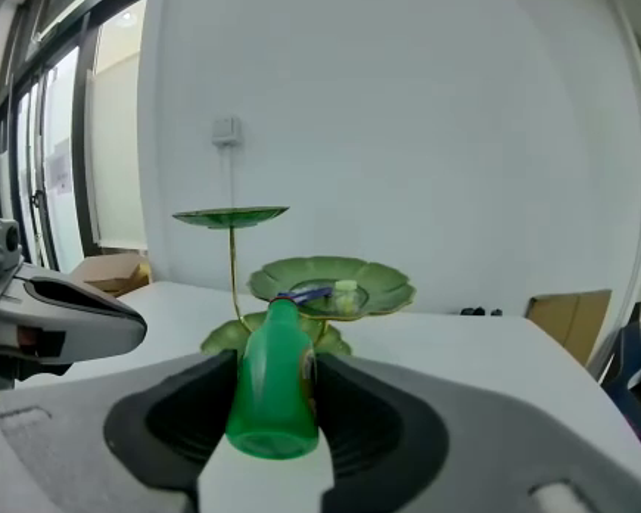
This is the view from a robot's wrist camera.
Guess how far the spot at (398, 100) is from the lens. (Unit: inches) Answer in a sentence.

The camera sees the spot at (398, 100) at a depth of 21.4 inches.

Does the spot at (118, 123) lie farther from the camera than the spot at (230, 93)? (yes/no)

Yes.

How far does the camera sit from the spot at (162, 196) in inches? Answer in a sentence.

In camera coordinates, the spot at (162, 196) has a depth of 25.1 inches.

Estimate the distance that separates the spot at (332, 164) and the spot at (174, 223). (Unit: inches) Answer in a sentence.

Measured in 3D, the distance from the spot at (332, 164) to the spot at (174, 223) is 22.2 inches.

Please estimate how far the spot at (170, 276) lies from the spot at (398, 100). (Unit: inches) Answer in a sentence.

The 3D distance between the spot at (170, 276) and the spot at (398, 100) comes to 37.5 inches.

Report the depth value at the spot at (174, 223). (Unit: inches) Answer in a sentence.

The camera is separated from the spot at (174, 223) by 26.1 inches.

How much distance separates the camera from the spot at (332, 164) in inches? Answer in a sentence.

The spot at (332, 164) is at a depth of 23.6 inches.

distance from camera to the spot at (170, 276) in inches? Answer in a sentence.

The distance between the lens and the spot at (170, 276) is 28.0 inches.

